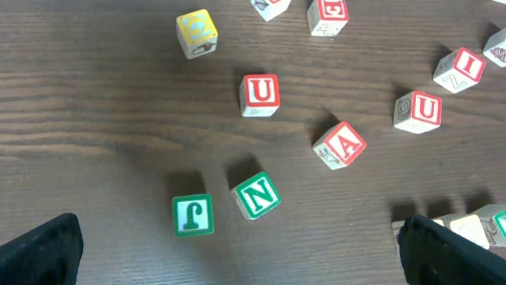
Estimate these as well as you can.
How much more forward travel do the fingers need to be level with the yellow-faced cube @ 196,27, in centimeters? 23
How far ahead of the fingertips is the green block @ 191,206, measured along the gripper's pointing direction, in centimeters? 13
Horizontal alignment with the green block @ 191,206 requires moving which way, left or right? left
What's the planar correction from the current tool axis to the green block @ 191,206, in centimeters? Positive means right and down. -4, 10
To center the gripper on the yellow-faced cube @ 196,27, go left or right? left
